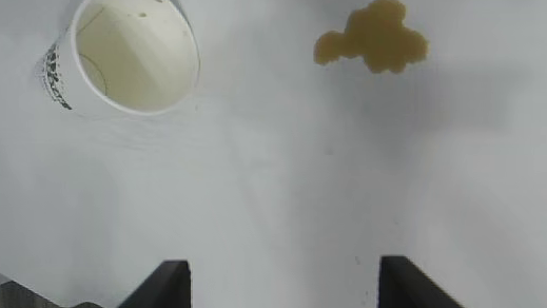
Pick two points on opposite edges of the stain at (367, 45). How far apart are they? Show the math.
Real span ≈ 3.7 cm
Edge pixels: (350, 14), (382, 72)
Apparent span = √((382 − 350)² + (72 − 14)²) = 66 px
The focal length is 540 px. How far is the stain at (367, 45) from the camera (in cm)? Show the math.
Depth = focal length × real span ÷ apparent span = 540 × 3.7 ÷ 66 = 30.3 cm
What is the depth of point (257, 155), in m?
0.347
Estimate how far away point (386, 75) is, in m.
0.295
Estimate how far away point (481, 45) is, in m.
0.268
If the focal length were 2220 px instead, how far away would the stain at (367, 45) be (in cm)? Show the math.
Depth = focal length × real span ÷ apparent span = 2220 × 3.7 ÷ 66 = 124.5 cm
